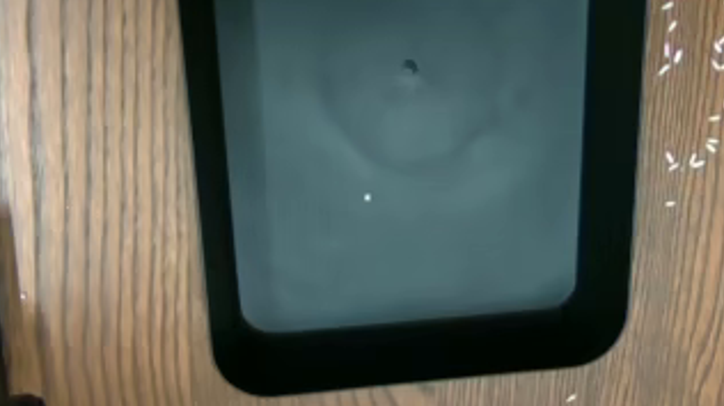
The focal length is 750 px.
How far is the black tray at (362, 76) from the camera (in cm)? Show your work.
Real size: about 20.7 cm
Endpoints: (186, 76), (640, 76)
Apparent size = 640 - 186 = 454 px
Distance from the camera = focal length * real size / apparent size = 750 * 20.7 / 454 = 34.2 cm
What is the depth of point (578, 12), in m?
0.341
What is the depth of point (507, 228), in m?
0.363
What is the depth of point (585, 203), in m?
0.366
